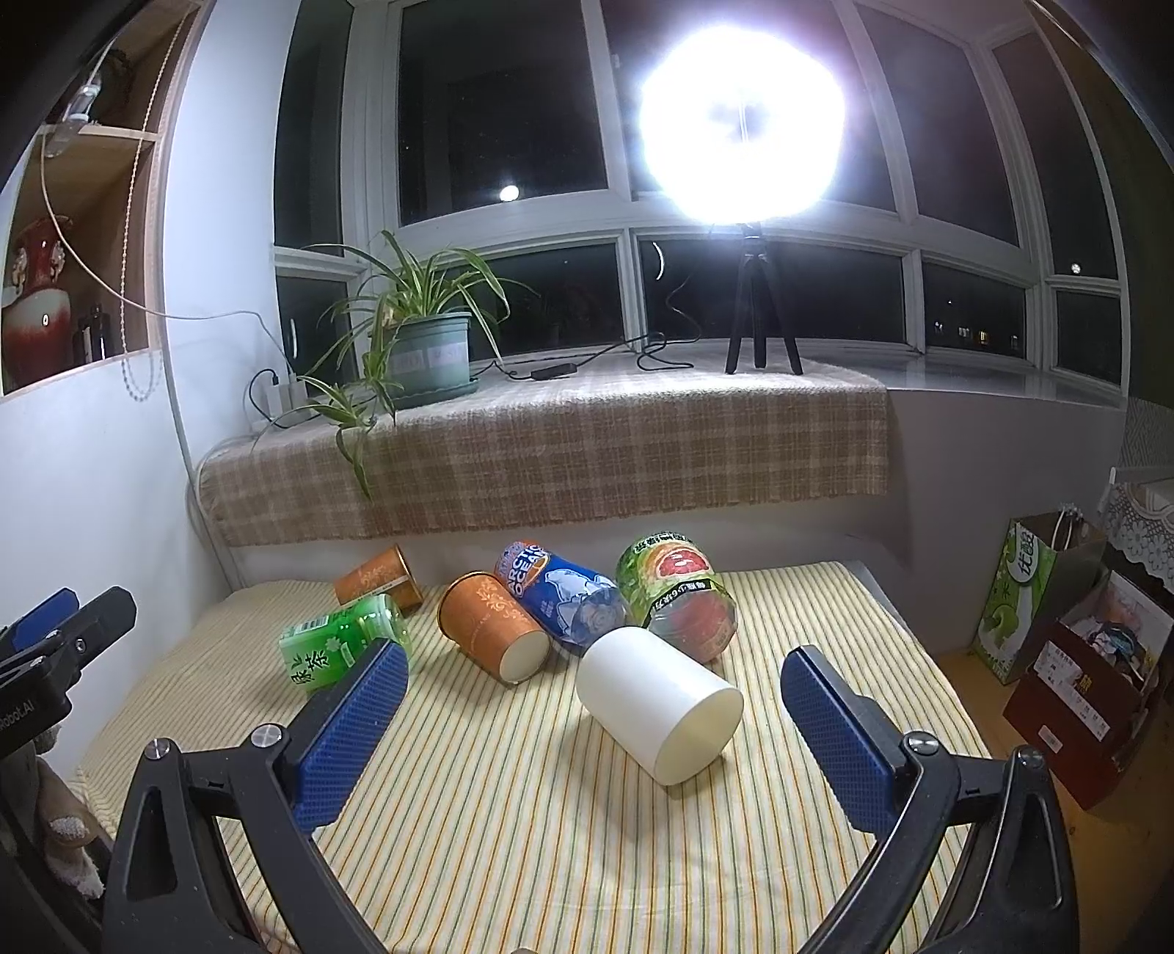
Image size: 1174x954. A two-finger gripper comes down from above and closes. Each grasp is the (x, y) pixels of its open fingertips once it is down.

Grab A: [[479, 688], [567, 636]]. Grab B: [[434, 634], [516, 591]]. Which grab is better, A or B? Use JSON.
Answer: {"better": "B", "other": "slips"}

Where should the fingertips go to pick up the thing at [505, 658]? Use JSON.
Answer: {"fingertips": [[440, 636], [519, 596]]}

